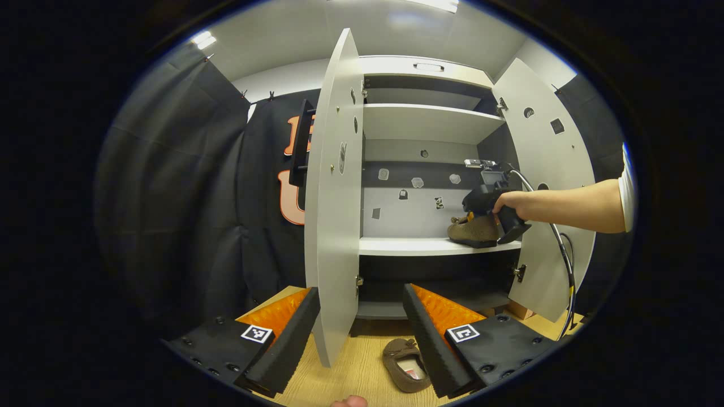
Could you check which is nearer to the camera, the spot at pixel x=334, y=100 or the spot at pixel x=482, y=277?
=> spot at pixel x=334, y=100
Estimate how far the spot at pixel x=334, y=100 lies from the spot at pixel x=482, y=277 in the physical scene. Measure in cm. Digits only.
=> 83.2
At what distance from the camera does the spot at pixel x=283, y=204 appear (cm)? Digits only.
=> 95.5
For this image, determine the depth of the spot at pixel x=296, y=80. Measure in cm. Digits only.
=> 107.3
If you stretched a string from the spot at pixel x=296, y=80 straight to the spot at pixel x=267, y=128, how long would it be (cm)? Digits only.
=> 58.5
Which object has the greater depth, the spot at pixel x=267, y=128 or the spot at pixel x=473, y=237?
=> spot at pixel x=267, y=128
Does the spot at pixel x=463, y=144 sit beyond the 140 centimetres mark from the camera? Return a boolean.
=> false
